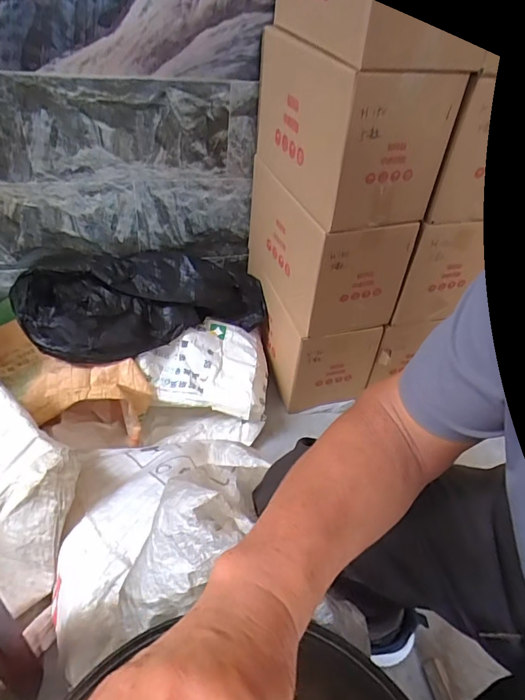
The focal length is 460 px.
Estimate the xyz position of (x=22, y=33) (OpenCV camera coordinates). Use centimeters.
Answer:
(-39.7, -52.4, 76.6)

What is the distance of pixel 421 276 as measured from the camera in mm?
939

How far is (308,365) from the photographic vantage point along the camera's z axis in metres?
1.018

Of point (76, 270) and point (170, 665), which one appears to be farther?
point (76, 270)

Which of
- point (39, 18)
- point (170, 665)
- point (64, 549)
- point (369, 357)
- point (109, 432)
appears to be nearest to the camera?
point (170, 665)

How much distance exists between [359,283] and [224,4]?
0.692 metres

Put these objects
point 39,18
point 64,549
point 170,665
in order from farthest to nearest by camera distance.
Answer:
1. point 39,18
2. point 64,549
3. point 170,665

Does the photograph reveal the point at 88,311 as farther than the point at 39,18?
Yes

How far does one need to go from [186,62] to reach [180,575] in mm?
993

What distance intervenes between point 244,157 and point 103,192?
1.131 feet

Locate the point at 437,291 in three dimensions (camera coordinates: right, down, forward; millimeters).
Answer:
(370, -123, 979)

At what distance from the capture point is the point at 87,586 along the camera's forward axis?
60.1 cm

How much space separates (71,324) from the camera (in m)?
0.927

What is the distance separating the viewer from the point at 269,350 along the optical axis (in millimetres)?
1183

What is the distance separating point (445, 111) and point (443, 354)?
1.858 feet

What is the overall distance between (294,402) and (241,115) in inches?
26.34

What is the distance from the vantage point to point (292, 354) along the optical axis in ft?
3.365

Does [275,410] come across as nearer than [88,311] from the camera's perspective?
No

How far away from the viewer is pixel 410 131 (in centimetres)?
72.7

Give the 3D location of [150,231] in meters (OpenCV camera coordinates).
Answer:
(-0.272, -0.287, 1.125)

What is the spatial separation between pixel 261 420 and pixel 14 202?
0.692 metres

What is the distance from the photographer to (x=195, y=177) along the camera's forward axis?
1098 millimetres

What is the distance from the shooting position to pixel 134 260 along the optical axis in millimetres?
1090
